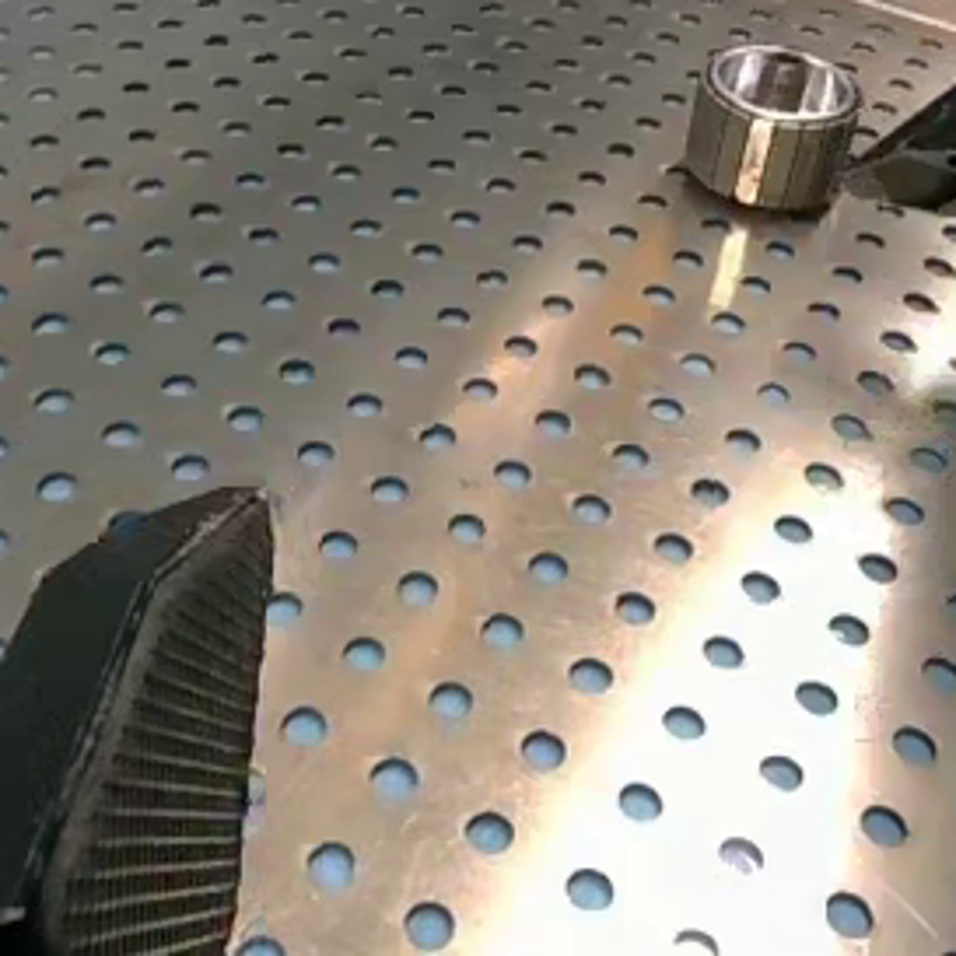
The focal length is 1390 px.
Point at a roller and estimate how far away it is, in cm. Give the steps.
Position in the image: (772, 127)
Edge pixels: (744, 208), (796, 52)
Span in pixels = √((796 - 744)² + (208 - 52)²) = 164 px
Actual span ≈ 3.6 cm
Distance = focal length · actual span / span in pixels = 1390 · 3.6 / 164 = 30.5 cm
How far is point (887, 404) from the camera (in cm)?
25.3
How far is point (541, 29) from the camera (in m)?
0.359
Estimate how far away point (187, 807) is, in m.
0.082
